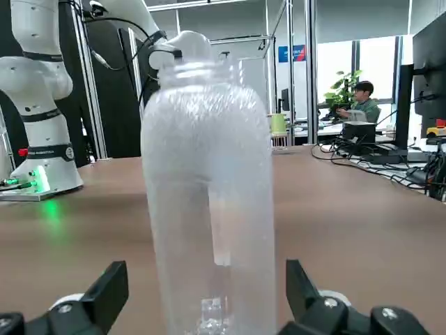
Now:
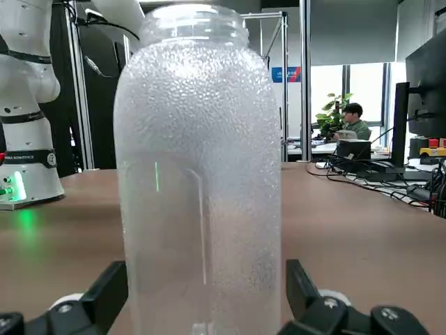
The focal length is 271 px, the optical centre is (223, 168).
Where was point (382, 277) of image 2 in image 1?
[372, 256]
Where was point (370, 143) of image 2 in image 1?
[375, 125]
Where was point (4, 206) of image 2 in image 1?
[31, 197]
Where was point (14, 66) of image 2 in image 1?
[30, 67]
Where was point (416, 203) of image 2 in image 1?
[414, 185]
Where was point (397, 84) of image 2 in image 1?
[402, 66]
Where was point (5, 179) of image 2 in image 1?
[30, 173]
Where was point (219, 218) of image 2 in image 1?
[224, 218]
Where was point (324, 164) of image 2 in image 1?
[329, 147]
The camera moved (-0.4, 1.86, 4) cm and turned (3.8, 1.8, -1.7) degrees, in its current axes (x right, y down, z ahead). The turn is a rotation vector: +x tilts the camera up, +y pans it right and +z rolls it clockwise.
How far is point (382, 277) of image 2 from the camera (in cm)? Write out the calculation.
In image 1: (372, 256)
Lens distortion: small
Without the rotation = (372, 256) rotated by (-3.8, -1.8, 1.7) degrees = (362, 279)
Disparity in x = 362 - 382 = -20 px
Pixels from centre = 362 - 223 = 139 px
Depth = (focal length * move right - pixels from centre * move ahead) / disparity = (271 * (-0.4) - 139 * 4) / (-20) = (-108.4 - 556) / (-20) = -664.4 / (-20) = 33.2 cm
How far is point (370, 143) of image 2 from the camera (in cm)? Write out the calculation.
In image 1: (375, 125)
Lens distortion: small
Without the rotation = (375, 125) rotated by (-3.8, -1.8, 1.7) degrees = (364, 148)
Disparity in x = 364 - 370 = -6 px, too small to triangulate
Depth by eye ~ 103.4 cm
